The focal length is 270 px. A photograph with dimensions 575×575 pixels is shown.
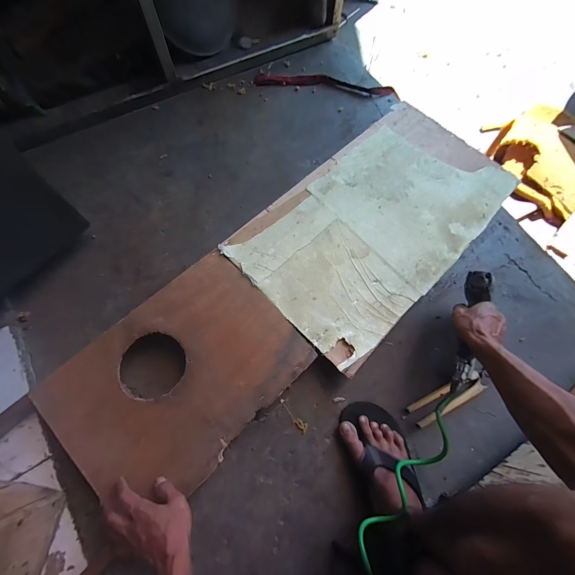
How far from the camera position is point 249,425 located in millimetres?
555

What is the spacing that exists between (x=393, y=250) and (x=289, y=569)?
2.141ft

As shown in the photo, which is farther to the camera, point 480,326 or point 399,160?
point 399,160

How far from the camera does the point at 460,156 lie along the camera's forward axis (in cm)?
74.6

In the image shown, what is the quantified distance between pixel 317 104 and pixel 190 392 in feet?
2.898

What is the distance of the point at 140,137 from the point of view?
773mm

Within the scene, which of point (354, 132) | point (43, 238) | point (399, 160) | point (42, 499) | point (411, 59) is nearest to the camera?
point (42, 499)

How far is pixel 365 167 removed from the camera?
2.354 ft

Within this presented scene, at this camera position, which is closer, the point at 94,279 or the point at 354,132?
the point at 94,279

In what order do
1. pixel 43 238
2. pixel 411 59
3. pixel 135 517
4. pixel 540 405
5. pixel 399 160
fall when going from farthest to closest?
pixel 411 59
pixel 399 160
pixel 43 238
pixel 135 517
pixel 540 405

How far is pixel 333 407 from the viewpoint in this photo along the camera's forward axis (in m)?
0.572

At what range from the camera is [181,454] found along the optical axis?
0.482 m

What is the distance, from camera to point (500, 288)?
0.682 meters

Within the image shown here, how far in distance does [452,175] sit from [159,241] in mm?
773

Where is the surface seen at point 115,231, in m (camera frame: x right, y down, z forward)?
(-0.433, -0.140, 0.691)

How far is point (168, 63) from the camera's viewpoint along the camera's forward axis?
0.777m

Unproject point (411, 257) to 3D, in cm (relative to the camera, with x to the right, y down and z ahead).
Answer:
(28.9, -6.9, 63.7)

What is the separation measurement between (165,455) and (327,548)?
1.103 ft

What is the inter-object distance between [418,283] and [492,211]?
30.4cm

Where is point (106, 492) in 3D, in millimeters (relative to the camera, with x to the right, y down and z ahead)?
(-295, 334, 446)

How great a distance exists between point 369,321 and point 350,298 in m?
0.061

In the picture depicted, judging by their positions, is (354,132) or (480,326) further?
(354,132)

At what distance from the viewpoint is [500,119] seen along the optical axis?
1.028 metres
